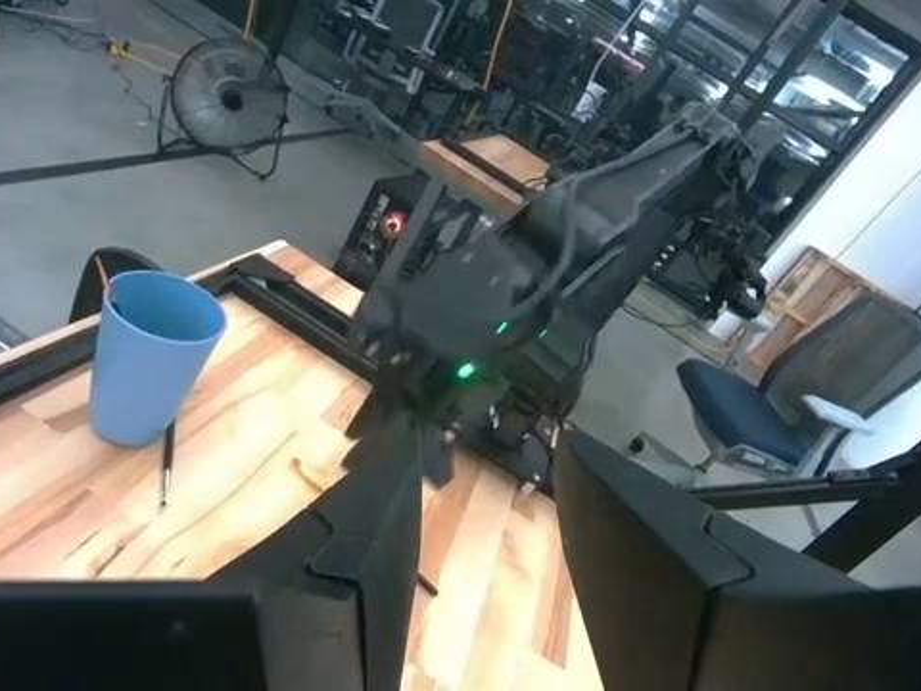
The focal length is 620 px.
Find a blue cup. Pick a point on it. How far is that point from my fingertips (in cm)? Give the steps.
Where the fingertips would meet: pixel (501, 460), depth ≈ 11.0 cm
Blue cup: pixel (135, 344), depth ≈ 42.0 cm
Forward = object depth − fingertip depth = 42.0 − 11.0 = 31.0 cm
Right of the fingertips ≈ -21.9 cm
Down from the fingertips ≈ -2.4 cm
Straight-line distance = √(forward² + right² + down²) = √(31.0² + (-21.9)² + (-2.4)²) = 38.0 cm
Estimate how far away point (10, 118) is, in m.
2.474
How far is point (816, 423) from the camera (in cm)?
223.2
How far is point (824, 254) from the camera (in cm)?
402.4
